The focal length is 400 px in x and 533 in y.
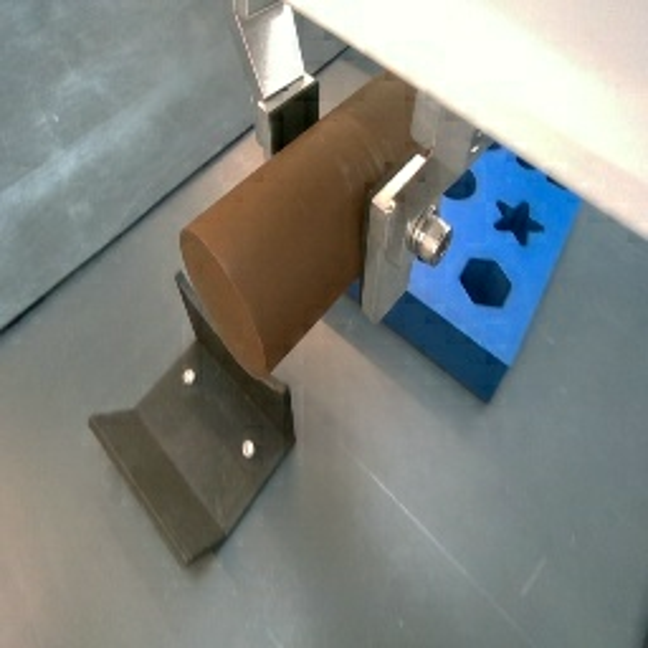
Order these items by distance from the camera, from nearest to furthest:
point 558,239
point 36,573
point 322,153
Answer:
1. point 322,153
2. point 36,573
3. point 558,239

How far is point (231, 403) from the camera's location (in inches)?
13.26

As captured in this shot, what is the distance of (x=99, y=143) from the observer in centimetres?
42.1

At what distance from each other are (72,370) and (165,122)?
0.768 feet

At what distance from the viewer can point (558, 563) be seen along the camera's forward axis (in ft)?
0.94

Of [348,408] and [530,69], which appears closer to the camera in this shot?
[530,69]

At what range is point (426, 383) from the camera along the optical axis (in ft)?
1.15

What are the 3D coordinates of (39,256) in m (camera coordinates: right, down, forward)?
(-0.277, -0.050, 0.391)

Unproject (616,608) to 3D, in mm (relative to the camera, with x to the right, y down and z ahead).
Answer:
(208, 149, 272)

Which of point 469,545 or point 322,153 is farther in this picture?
point 469,545

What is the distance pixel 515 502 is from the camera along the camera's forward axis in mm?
305

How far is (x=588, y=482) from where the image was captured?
1.018 ft

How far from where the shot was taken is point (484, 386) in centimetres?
33.0

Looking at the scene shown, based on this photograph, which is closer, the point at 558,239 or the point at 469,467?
the point at 469,467

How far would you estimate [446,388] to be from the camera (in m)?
0.35

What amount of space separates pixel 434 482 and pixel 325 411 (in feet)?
0.32

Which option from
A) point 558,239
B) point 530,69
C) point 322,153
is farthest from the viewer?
point 558,239

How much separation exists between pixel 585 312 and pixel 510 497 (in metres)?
0.17

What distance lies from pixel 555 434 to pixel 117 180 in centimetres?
46.8

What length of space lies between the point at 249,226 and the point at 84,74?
42.7cm

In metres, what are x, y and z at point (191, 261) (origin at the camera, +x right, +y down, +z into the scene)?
(-0.037, -0.014, 0.116)

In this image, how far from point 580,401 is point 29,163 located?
54.4cm

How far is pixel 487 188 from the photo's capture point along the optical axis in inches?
15.15
